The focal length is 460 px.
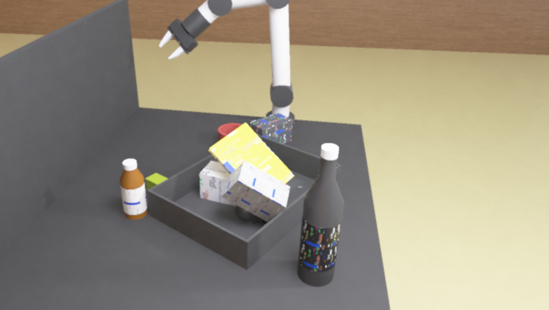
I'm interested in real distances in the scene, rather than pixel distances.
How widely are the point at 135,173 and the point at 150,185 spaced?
14.6cm

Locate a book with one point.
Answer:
[249, 152]

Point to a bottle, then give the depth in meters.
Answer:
[132,191], 1.059 meters

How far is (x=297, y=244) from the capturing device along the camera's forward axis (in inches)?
41.23

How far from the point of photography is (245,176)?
99.6cm

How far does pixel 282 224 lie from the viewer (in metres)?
1.042

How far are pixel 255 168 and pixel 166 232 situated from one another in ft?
0.850

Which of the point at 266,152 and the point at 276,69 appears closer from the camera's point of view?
the point at 266,152

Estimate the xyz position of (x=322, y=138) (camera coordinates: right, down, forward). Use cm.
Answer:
(15.8, -5.3, 151.5)

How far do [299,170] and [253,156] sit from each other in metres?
0.216

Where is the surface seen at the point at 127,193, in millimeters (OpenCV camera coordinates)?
(-341, 90, 1061)

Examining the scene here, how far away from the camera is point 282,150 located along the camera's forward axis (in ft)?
4.312

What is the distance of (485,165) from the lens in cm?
263.8

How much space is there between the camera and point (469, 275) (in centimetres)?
184.9

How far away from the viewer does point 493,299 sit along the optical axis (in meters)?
1.746

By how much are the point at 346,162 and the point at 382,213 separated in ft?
2.932

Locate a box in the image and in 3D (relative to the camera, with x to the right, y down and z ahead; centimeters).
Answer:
(273, 128), at (-0.3, -8.2, 141.0)

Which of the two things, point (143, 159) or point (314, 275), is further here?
point (143, 159)

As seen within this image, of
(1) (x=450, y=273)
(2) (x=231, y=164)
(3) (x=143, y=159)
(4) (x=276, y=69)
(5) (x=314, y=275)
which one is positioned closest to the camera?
(5) (x=314, y=275)

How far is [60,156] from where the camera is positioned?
1.164 metres
